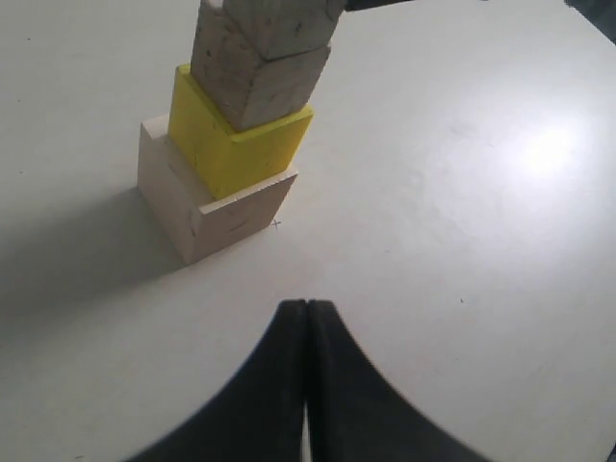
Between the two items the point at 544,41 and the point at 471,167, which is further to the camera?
the point at 544,41

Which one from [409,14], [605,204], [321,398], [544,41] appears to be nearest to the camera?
[321,398]

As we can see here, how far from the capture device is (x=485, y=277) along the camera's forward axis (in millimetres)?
447

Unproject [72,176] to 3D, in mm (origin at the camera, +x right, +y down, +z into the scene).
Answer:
(-181, -26, 370)

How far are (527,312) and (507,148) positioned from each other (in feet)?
0.672

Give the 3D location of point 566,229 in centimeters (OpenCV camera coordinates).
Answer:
(28.1, 2.2, 51.6)

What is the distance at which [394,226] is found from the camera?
0.443 m

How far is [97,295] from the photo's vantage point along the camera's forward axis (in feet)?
1.084

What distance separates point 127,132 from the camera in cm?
40.7

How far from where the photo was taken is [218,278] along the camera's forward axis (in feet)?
1.192

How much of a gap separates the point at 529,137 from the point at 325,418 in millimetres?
589

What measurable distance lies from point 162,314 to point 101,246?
68mm

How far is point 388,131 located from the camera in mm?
509

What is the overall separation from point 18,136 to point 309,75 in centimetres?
25.7

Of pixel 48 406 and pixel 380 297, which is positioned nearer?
pixel 48 406

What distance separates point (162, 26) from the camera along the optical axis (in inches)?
19.10

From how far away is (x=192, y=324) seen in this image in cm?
34.0

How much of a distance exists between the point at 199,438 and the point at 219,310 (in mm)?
297

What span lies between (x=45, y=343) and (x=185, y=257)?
103mm

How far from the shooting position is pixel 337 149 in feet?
1.547

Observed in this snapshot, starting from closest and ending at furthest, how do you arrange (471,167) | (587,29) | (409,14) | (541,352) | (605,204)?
(541,352) < (471,167) < (605,204) < (409,14) < (587,29)

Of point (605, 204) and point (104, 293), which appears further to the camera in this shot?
point (605, 204)

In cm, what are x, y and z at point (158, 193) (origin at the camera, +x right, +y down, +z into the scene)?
(-10.7, -1.1, 34.5)
